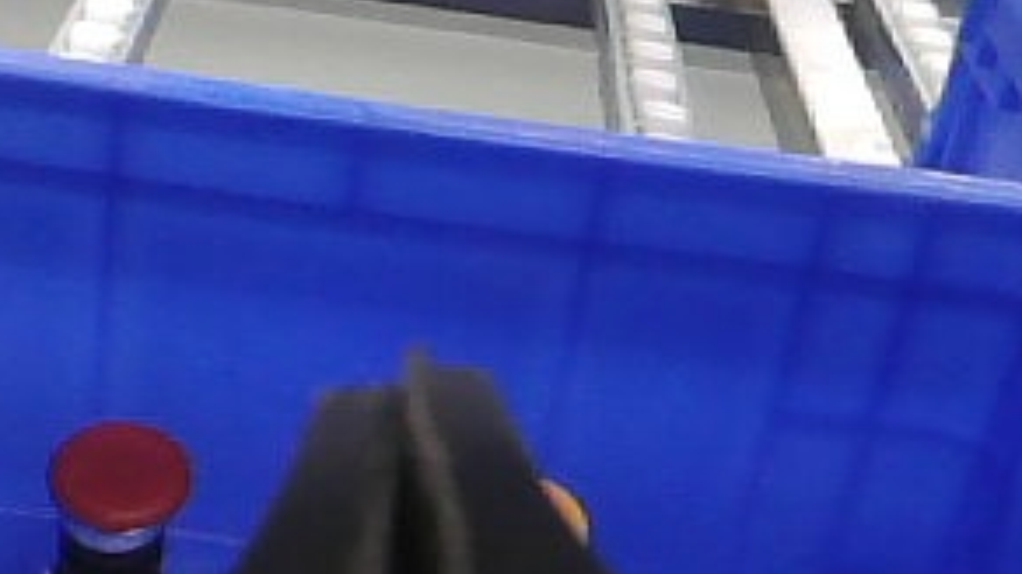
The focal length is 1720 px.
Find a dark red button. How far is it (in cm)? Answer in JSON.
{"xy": [120, 477], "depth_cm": 46.5}
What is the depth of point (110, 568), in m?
0.465
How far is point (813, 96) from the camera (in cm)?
88.8
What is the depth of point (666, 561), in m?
0.540
